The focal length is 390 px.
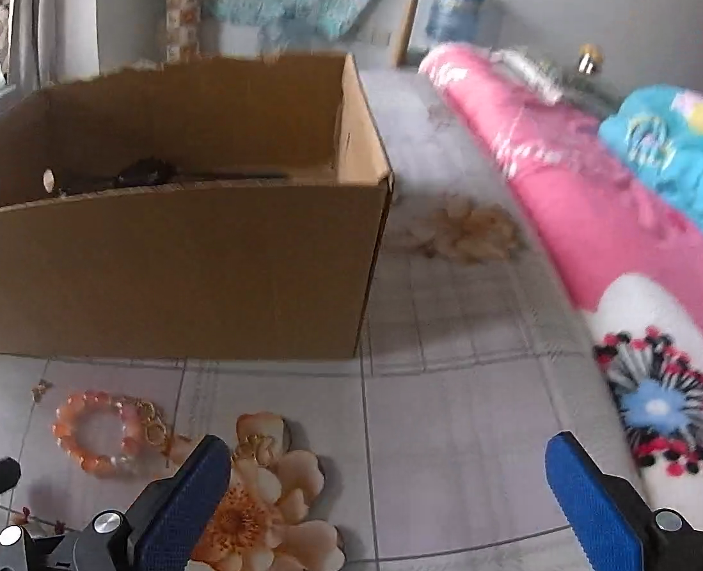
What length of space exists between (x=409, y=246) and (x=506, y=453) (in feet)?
0.547

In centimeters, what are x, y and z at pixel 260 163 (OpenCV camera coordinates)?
(-8.6, -11.4, 34.7)

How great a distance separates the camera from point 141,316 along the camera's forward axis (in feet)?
0.593

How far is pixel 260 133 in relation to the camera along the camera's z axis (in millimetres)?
329

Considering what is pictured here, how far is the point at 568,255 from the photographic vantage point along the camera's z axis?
29.2 centimetres

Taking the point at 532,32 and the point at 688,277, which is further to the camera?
the point at 532,32

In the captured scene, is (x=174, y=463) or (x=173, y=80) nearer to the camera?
(x=174, y=463)

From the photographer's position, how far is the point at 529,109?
1.705 feet

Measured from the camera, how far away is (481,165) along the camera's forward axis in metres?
0.384

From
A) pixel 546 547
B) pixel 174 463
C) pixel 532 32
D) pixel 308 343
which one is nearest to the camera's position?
pixel 546 547

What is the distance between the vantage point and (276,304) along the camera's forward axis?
0.183m

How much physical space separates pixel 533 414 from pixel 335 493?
11.1 cm

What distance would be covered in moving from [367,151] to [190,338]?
0.426 feet

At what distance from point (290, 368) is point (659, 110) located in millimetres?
762

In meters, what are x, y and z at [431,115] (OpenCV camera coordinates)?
(0.101, -0.229, 0.483)

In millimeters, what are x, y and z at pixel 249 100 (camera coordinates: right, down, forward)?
(-90, -161, 306)

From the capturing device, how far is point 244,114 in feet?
1.035

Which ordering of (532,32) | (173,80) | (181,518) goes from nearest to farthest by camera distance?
(181,518)
(173,80)
(532,32)

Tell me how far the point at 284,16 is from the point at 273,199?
2.089 meters

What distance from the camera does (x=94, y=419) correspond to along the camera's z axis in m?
0.175

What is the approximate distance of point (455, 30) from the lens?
156.1cm

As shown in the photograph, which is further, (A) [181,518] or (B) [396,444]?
(B) [396,444]

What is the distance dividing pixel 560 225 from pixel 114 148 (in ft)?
1.399
